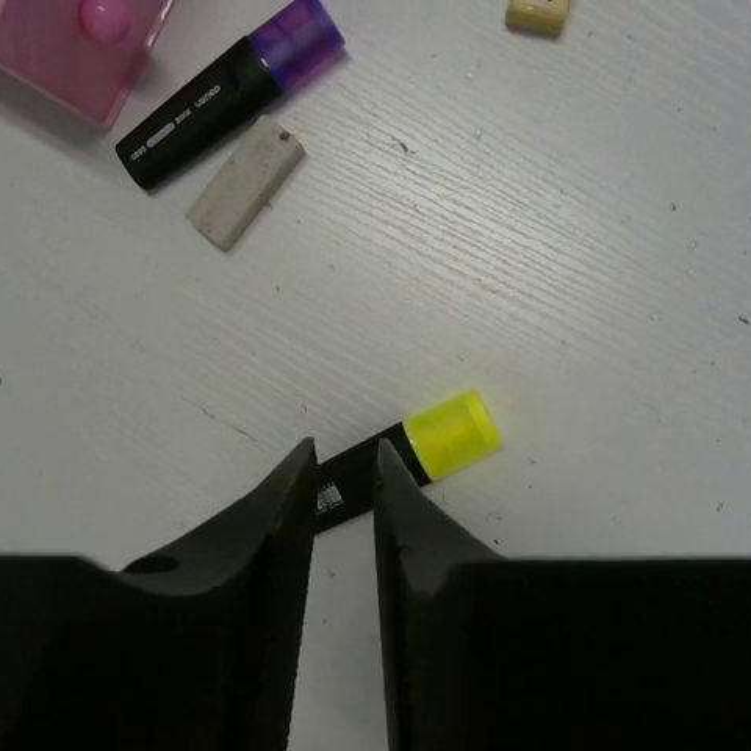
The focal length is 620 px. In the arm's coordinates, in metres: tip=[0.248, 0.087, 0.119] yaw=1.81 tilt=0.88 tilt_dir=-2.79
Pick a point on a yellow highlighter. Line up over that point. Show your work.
Yellow highlighter: pixel (449, 437)
Going straight down, the gripper lands at: (391, 419)
Offset right in the picture ≈ 0.024 m
Offset up in the picture ≈ -0.006 m
Picture right, in the arm's axes = (cos(yaw), sin(yaw)) = (cos(1.81), sin(1.81)) = (-0.237, 0.972)
Picture up, in the arm's axes = (-sin(yaw), cos(yaw)) = (-0.972, -0.237)
Move = offset right * picture right + offset up * picture up = 0.024 * (-0.237, 0.972) + (-0.006) * (-0.972, -0.237) = (0.000, 0.025) m
New position = tip + move = (0.248, 0.087) + (0.000, 0.025) = (0.248, 0.112) m
Length of the move = sqrt(0.000^2 + 0.025^2) = 0.025 m
Lined up to begin with (within 0.02 m)? 0.025 >= 0.02, so no
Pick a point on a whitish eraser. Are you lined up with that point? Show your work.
Whitish eraser: pixel (247, 180)
Going straight down, the gripper lands at: (391, 419)
Offset right in the picture ≈ -0.058 m
Offset up in the picture ≈ 0.097 m
Picture right, in the arm's axes = (cos(yaw), sin(yaw)) = (cos(1.81), sin(1.81)) = (-0.237, 0.972)
Picture up, in the arm's axes = (-sin(yaw), cos(yaw)) = (-0.972, -0.237)
Move = offset right * picture right + offset up * picture up = -0.058 * (-0.237, 0.972) + 0.097 * (-0.972, -0.237) = (-0.081, -0.079) m
New position = tip + move = (0.248, 0.087) + (-0.081, -0.079) = (0.167, 0.008) m
Length of the move = sqrt((-0.081)^2 + (-0.079)^2) = 0.113 m
Lined up (within 0.02 m)? 0.113 >= 0.02, so no
